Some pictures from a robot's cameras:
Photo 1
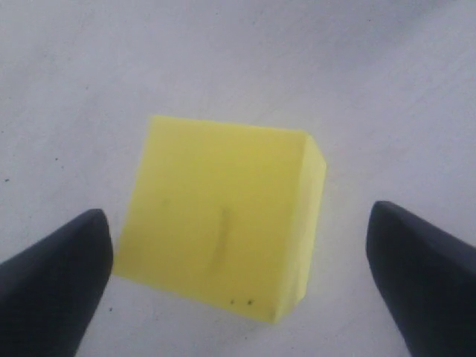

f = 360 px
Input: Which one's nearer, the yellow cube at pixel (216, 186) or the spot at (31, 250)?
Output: spot at (31, 250)
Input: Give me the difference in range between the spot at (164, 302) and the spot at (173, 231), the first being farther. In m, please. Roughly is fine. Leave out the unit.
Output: 0.06
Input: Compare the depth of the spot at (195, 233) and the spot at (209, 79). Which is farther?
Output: spot at (209, 79)
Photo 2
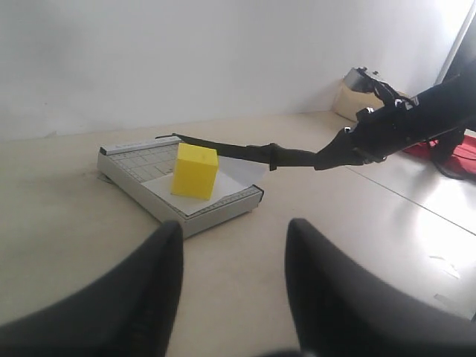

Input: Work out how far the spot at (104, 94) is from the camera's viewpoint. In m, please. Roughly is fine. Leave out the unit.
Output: 0.72
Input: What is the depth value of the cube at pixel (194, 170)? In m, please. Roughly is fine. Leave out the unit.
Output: 0.52
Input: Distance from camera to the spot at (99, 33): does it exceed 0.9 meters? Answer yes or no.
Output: No.
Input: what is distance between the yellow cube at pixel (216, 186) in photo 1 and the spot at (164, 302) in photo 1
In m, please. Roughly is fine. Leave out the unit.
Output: 0.09
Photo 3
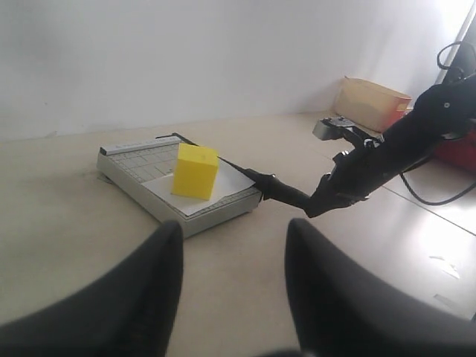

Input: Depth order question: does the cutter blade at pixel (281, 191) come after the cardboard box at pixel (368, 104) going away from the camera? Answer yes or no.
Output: No.
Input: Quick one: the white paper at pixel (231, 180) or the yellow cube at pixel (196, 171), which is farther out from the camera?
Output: white paper
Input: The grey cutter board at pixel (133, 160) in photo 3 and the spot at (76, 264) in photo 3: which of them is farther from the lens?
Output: grey cutter board at pixel (133, 160) in photo 3
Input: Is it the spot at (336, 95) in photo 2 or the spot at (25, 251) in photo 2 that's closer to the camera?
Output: spot at (25, 251) in photo 2
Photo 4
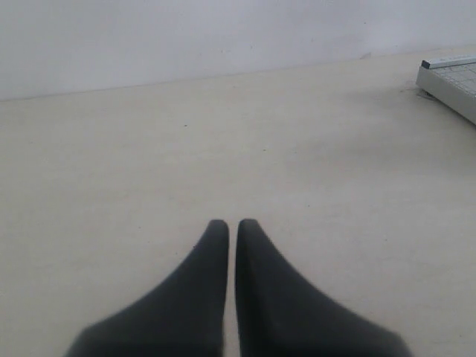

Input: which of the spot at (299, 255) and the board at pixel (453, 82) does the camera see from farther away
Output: board at pixel (453, 82)
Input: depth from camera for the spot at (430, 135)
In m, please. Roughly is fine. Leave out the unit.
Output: 0.47
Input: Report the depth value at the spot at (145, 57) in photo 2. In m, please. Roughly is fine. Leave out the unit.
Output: 0.74
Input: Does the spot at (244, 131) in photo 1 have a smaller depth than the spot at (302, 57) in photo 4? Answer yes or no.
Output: Yes.
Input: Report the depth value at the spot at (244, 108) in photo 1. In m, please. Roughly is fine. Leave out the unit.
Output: 0.19
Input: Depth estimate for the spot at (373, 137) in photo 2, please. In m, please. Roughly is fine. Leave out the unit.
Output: 0.46
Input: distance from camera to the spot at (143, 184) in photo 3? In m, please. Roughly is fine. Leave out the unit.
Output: 0.54
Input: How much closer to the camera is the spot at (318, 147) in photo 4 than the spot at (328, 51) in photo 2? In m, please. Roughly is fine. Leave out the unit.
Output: 0.78
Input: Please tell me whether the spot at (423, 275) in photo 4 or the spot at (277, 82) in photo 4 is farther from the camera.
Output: spot at (277, 82) in photo 4
